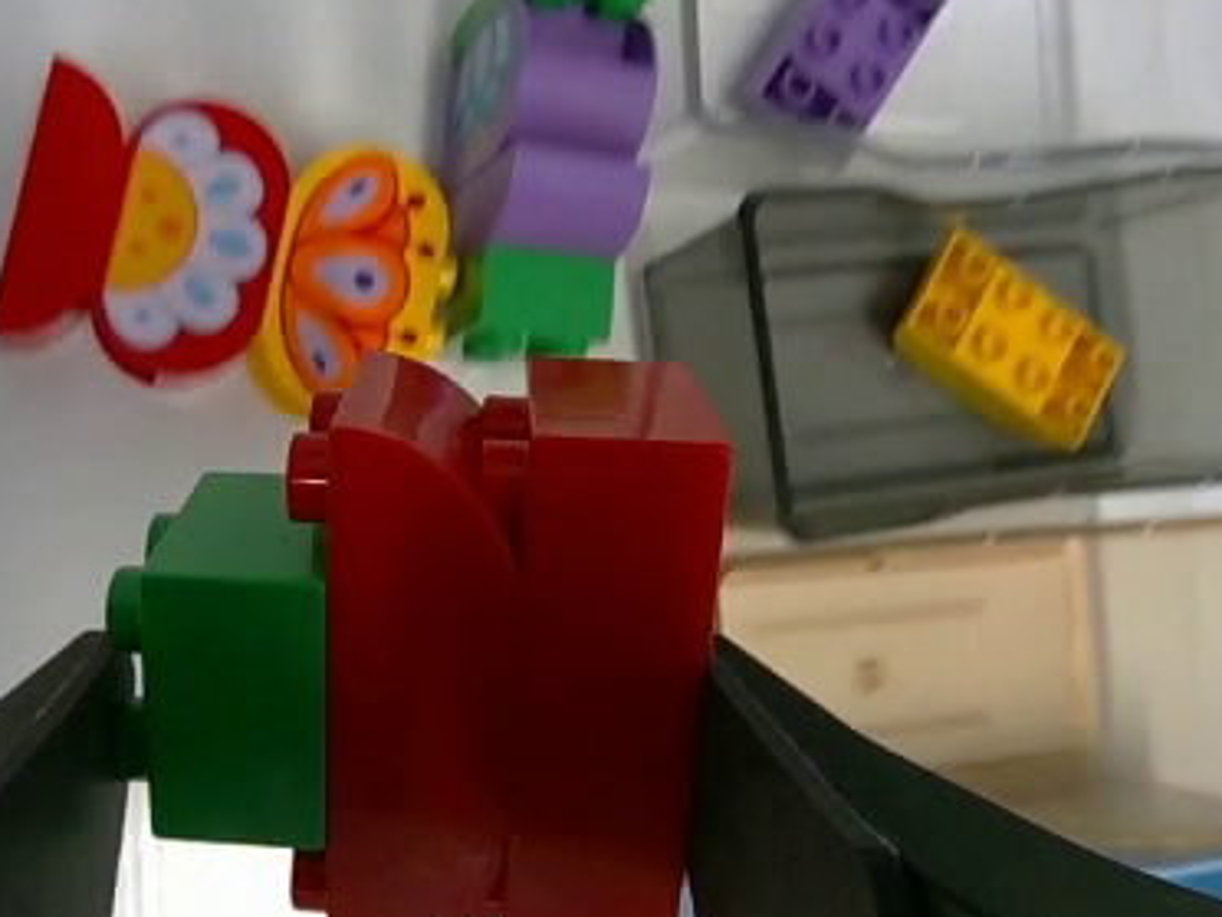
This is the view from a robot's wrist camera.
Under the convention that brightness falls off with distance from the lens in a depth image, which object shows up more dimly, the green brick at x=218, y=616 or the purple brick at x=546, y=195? the purple brick
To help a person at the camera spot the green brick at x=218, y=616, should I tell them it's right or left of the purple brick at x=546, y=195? left
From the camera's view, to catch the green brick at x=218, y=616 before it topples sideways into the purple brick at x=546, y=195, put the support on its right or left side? right
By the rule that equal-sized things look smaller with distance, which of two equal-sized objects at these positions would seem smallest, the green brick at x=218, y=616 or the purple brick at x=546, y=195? the purple brick
